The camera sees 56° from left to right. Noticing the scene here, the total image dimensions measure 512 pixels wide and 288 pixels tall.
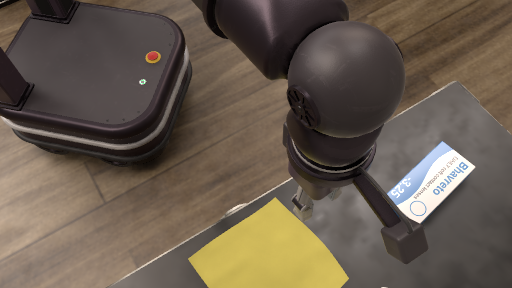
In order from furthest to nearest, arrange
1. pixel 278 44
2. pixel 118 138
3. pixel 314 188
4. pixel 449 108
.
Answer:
1. pixel 118 138
2. pixel 449 108
3. pixel 314 188
4. pixel 278 44

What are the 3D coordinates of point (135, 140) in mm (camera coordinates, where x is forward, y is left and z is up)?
(1464, 366, 11)

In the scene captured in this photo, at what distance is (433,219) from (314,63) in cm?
36.9

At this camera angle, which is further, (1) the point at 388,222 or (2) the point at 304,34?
(1) the point at 388,222

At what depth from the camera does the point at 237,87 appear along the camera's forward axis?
1783 millimetres

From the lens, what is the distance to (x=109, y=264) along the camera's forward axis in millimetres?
1470

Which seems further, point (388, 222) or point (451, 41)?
point (451, 41)

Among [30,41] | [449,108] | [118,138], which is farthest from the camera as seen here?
[30,41]

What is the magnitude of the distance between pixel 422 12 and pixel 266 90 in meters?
0.734

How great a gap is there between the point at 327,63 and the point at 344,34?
0.069 feet

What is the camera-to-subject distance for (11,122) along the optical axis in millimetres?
1513

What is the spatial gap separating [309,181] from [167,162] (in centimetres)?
131.1

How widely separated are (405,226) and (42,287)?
1.374m

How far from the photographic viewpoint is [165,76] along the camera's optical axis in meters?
1.480

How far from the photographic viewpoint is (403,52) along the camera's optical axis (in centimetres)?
184.4

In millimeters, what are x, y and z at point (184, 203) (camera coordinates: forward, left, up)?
(1562, 232, -193)

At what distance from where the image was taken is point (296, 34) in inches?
11.81

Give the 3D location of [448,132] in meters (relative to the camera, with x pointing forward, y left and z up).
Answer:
(0.632, -0.253, 0.015)

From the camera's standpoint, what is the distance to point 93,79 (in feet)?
4.851

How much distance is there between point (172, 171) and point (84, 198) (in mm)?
297

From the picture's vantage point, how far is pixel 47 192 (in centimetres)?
159.3

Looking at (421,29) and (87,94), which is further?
(421,29)

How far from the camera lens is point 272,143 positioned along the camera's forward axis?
1.663m
